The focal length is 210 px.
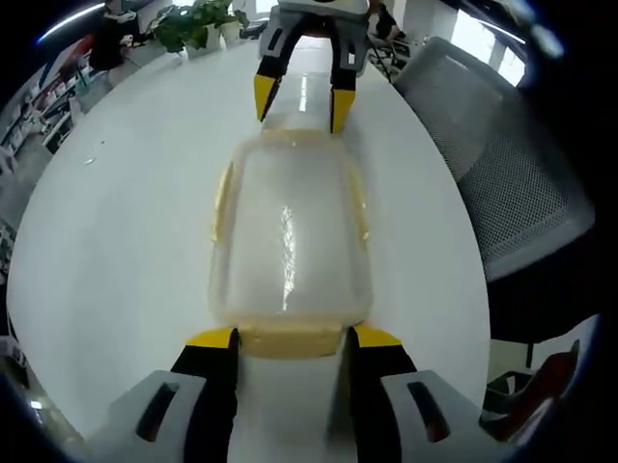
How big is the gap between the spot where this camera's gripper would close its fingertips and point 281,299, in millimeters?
18

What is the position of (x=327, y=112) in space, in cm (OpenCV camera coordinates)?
(3.3, -16.3, 23.9)

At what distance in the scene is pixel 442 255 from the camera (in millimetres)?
155

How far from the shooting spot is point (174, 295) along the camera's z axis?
13.2 centimetres

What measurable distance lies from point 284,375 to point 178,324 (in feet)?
0.284

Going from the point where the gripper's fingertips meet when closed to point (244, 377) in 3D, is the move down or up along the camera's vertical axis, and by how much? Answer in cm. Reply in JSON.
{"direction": "down", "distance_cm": 4.8}

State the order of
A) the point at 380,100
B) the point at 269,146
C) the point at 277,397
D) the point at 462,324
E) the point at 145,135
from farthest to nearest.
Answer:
1. the point at 380,100
2. the point at 145,135
3. the point at 269,146
4. the point at 462,324
5. the point at 277,397

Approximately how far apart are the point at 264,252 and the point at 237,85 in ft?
1.067

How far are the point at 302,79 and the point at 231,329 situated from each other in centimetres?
38.7

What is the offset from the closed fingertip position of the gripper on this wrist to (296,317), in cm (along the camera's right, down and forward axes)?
(-0.2, 0.6, 0.6)

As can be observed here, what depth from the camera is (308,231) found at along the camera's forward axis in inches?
6.30

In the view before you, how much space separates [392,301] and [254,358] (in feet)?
0.351

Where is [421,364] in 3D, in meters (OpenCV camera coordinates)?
(0.091, 0.100, 0.114)

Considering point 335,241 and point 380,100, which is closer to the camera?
point 335,241

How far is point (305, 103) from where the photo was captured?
0.816 ft

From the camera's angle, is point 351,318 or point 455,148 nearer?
point 351,318

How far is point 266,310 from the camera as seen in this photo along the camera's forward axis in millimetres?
132

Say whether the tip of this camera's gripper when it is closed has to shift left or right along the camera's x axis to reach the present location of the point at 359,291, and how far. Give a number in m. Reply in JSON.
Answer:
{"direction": "right", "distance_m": 0.043}

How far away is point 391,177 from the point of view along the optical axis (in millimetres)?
191

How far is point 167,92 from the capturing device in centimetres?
30.7

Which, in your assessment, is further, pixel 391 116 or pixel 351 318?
pixel 391 116

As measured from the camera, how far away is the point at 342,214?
16.8cm

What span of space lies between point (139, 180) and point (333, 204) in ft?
0.747

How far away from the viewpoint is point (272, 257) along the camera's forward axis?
14.9cm

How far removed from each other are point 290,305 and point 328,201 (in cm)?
9.1

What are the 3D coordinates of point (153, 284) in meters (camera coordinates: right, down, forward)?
(-0.126, 0.042, 0.134)

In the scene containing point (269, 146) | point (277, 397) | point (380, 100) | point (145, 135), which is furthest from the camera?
point (380, 100)
